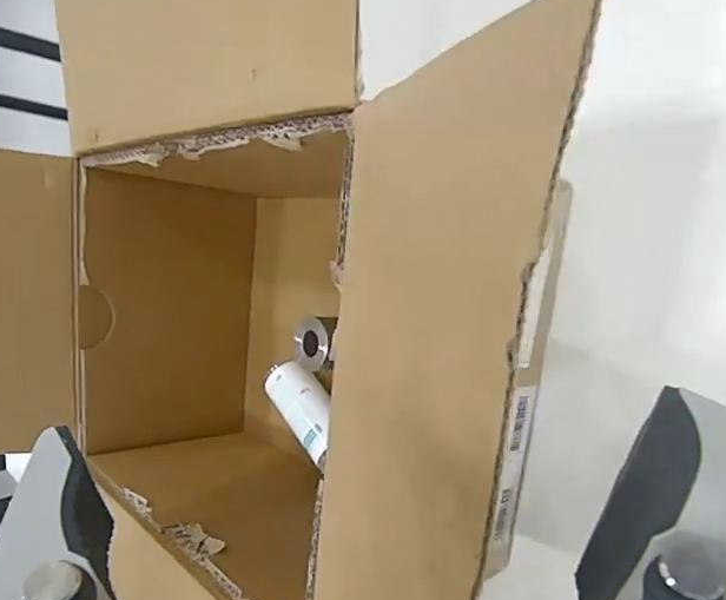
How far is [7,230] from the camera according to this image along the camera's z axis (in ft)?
1.38

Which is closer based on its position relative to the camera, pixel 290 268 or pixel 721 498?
pixel 721 498

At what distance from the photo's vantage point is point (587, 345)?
327 millimetres

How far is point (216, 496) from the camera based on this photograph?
401mm

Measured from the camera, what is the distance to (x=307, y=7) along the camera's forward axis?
226 mm

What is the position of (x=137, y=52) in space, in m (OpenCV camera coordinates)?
(-0.127, -0.133, 0.336)

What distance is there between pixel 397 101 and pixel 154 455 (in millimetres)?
388

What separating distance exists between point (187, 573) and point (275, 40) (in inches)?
10.75

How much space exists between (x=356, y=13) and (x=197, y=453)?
0.38 metres

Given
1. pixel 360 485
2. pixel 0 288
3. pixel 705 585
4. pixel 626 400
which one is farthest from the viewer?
pixel 0 288

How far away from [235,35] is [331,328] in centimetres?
19.8

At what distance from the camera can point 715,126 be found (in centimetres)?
28.1

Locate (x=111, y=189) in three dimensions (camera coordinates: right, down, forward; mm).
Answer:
(-192, -77, 448)

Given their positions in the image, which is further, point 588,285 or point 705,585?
point 588,285

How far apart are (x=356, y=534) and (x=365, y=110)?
0.494ft

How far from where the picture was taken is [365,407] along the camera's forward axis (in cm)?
20.1

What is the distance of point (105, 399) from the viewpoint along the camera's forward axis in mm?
456

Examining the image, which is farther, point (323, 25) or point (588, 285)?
point (588, 285)

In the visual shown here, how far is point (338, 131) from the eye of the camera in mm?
235

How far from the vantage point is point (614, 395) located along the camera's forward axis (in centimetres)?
31.4

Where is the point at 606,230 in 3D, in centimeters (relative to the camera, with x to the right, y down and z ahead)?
(13.3, -3.4, 32.2)

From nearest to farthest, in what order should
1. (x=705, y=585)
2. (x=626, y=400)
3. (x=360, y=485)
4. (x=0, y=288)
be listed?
(x=705, y=585) < (x=360, y=485) < (x=626, y=400) < (x=0, y=288)

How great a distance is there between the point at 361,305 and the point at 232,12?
149 millimetres
